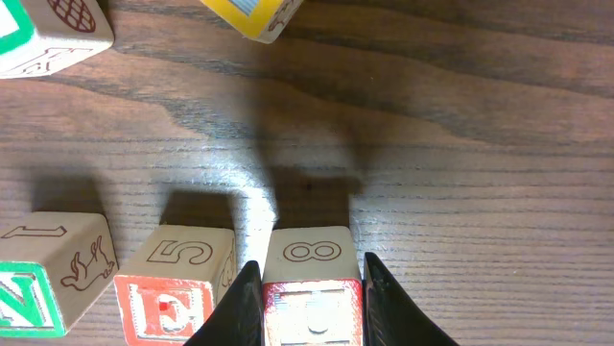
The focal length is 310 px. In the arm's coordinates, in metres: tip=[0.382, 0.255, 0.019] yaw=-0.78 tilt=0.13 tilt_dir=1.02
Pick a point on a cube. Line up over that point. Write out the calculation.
Cube: pixel (59, 262)
Spot straight below the gripper: (303, 286)
Error right in the picture ~ -0.078 m
Error up in the picture ~ 0.005 m
Picture right, in the arm's axes = (cos(yaw), sin(yaw)) = (cos(-0.78), sin(-0.78)) = (0.711, -0.703)
Picture up, in the arm's axes = (-sin(yaw), cos(yaw)) = (0.703, 0.711)
Move = error right * picture right + error up * picture up = -0.078 * (0.711, -0.703) + 0.005 * (0.703, 0.711) = (-0.052, 0.058) m
Goal = tip + move = (0.382, 0.255) + (-0.052, 0.058) = (0.330, 0.313) m
Distance to move = sqrt((-0.052)**2 + 0.058**2) = 0.078 m
Already lined up (within 0.02 m)? 0.078 >= 0.02, so no
